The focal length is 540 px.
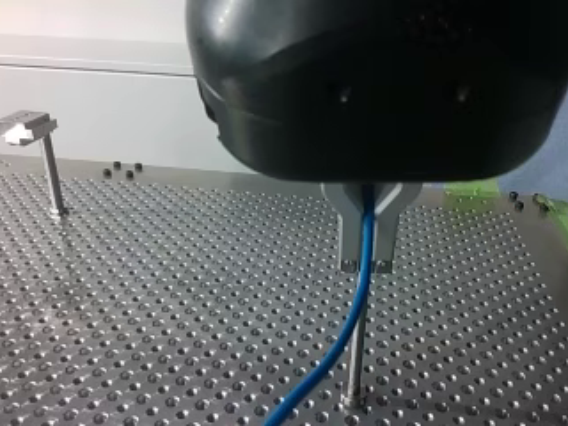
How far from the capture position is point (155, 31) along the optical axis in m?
1.364

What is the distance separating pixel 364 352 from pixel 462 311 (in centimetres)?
10.5

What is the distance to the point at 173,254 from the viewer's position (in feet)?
1.777

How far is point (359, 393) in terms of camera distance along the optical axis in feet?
1.183

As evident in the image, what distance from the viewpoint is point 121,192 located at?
0.678 metres

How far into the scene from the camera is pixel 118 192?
67.8 cm

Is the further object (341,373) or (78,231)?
(78,231)

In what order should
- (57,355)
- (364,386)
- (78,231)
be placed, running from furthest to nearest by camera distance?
(78,231), (57,355), (364,386)

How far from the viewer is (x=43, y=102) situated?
1237mm

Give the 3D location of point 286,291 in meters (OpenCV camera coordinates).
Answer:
(0.002, 0.071, 0.484)

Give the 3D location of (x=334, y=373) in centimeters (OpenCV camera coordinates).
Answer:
(3.7, 11.7, 38.7)

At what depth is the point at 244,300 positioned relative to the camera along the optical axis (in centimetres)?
47.3

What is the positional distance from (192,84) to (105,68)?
7.34 inches

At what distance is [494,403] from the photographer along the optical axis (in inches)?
14.15

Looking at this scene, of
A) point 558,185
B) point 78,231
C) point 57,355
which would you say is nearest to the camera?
point 57,355

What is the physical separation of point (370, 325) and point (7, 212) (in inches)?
16.83

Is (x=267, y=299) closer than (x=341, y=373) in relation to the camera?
No

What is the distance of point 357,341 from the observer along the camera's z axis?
0.341 m

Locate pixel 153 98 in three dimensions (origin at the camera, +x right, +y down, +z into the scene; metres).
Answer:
(-0.279, -0.246, 1.196)

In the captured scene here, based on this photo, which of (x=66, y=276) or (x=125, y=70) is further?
(x=125, y=70)

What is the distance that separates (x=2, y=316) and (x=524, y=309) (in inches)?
17.18

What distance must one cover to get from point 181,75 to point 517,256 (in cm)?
84.0

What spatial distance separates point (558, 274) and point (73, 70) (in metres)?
1.054
